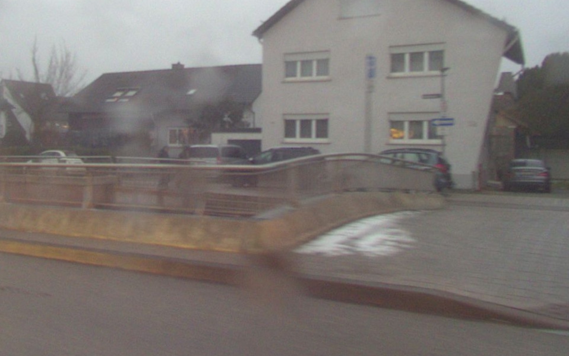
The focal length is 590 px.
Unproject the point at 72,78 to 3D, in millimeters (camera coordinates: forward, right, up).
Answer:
(22418, -8421, 3850)

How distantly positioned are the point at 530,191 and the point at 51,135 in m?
32.6

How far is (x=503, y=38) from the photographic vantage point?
973 inches

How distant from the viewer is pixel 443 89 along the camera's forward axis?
25577mm

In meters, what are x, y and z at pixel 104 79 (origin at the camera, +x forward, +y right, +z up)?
(49.81, -15.73, 8.35)

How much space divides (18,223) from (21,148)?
36.2 meters

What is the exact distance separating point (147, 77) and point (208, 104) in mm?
13920

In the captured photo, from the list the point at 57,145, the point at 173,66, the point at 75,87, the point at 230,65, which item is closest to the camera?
the point at 75,87

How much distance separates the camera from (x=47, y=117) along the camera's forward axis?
77.8 ft

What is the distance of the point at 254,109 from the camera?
41235 millimetres

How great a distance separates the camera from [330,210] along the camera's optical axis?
8.67m

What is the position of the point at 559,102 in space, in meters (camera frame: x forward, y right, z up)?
(50.63, 20.81, 5.85)

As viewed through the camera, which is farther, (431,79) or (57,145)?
(57,145)

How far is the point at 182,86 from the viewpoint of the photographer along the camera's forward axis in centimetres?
4507

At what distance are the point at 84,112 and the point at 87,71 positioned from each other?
75.4ft

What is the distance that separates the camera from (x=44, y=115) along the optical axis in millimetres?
23188

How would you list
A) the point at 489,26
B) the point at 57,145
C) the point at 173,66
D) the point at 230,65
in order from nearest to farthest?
1. the point at 489,26
2. the point at 57,145
3. the point at 230,65
4. the point at 173,66

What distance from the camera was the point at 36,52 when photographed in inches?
936

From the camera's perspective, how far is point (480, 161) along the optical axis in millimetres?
25205

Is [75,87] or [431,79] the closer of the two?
[75,87]

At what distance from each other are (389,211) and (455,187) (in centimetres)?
1328

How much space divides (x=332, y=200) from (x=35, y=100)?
1746 cm

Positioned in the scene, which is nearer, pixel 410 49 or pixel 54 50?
pixel 54 50
